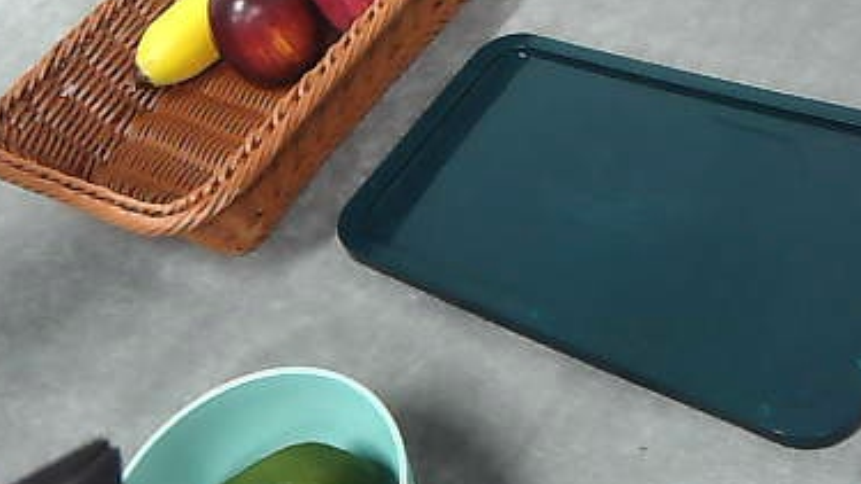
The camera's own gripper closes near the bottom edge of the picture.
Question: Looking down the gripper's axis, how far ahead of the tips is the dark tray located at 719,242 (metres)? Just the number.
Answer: 0.308

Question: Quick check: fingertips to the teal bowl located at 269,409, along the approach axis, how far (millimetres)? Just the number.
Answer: 246

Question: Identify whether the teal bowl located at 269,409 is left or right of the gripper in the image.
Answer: left

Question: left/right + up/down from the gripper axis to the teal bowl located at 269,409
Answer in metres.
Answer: 0.090 left / 0.142 down

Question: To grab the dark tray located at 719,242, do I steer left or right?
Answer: right

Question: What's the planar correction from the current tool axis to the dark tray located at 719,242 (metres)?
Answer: 0.094 right / 0.098 down

